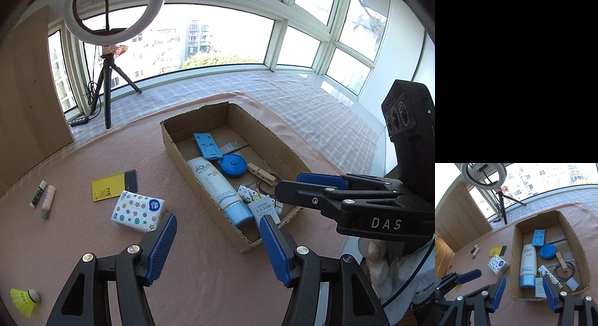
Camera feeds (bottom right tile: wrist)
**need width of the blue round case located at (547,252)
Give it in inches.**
To grasp the blue round case located at (547,252), the gripper must open about 2.0 in.

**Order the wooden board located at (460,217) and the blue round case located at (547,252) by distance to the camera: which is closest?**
Out of the wooden board located at (460,217) and the blue round case located at (547,252), closest to the camera is the blue round case.

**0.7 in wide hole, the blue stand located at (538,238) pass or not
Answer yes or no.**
no

